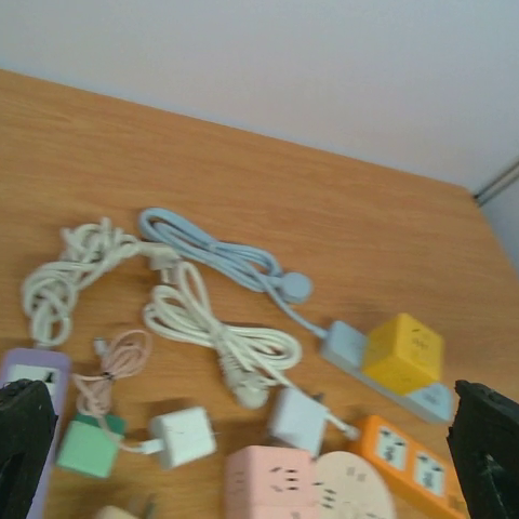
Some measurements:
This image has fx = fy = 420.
Dragging the green charger to the left in the image: toward the centre or away from the centre?
Answer:
away from the centre
Would it be wrong to deny that the purple power strip is to the right of the pink cube seen at (x=269, y=480), from the camera's perspective?
Answer:
no
In this photo, which way should my eyes move to go from the yellow cube seen at (x=404, y=351) to the purple power strip, right or left?
Answer:
left
If some code reports x(the green charger) > x(the yellow cube seen at (x=404, y=351)) for this photo, which way across the image, right or left, does its x-axis run?
Answer:
left
